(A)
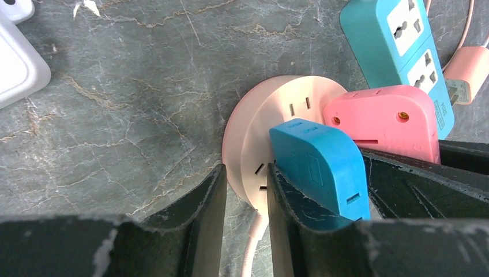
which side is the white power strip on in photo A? left
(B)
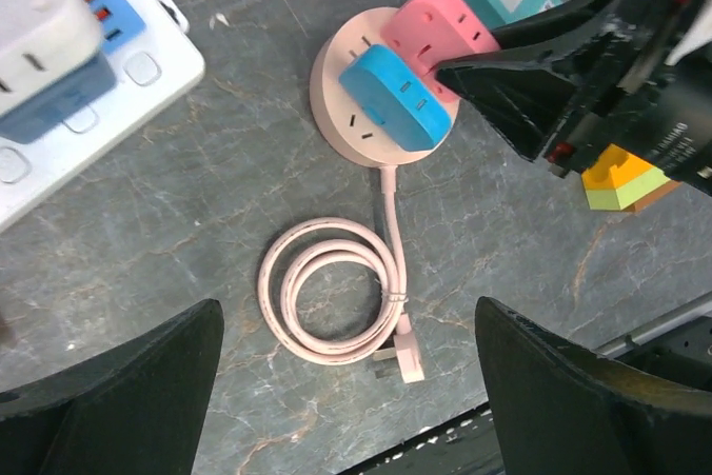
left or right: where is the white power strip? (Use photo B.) left
